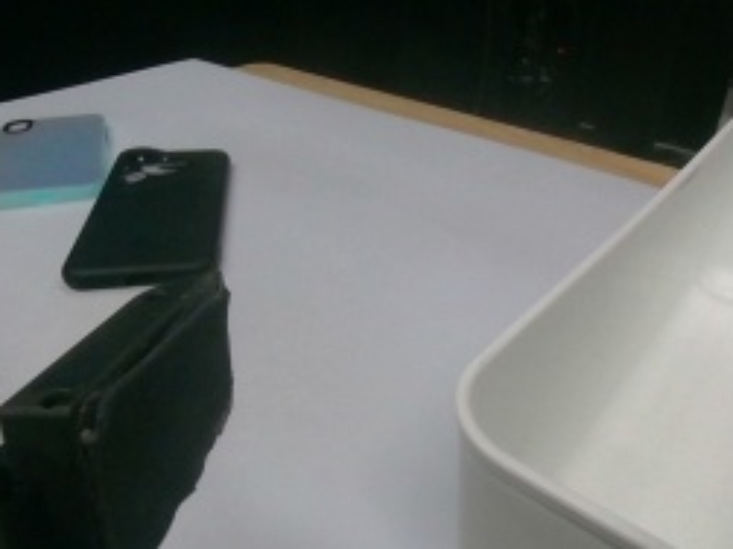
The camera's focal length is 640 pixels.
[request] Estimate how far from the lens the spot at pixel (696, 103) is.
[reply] It's about 170.6 cm away.
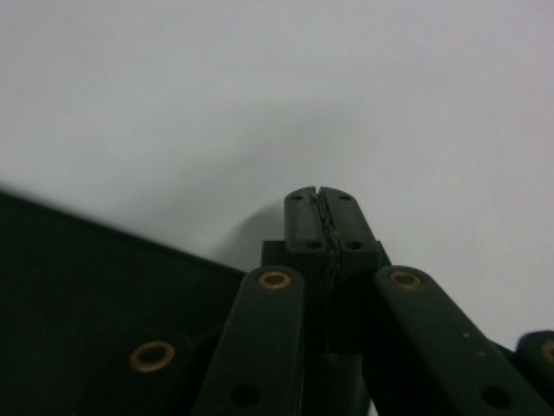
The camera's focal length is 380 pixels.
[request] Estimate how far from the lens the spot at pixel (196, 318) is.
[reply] It's about 8.8 cm away.
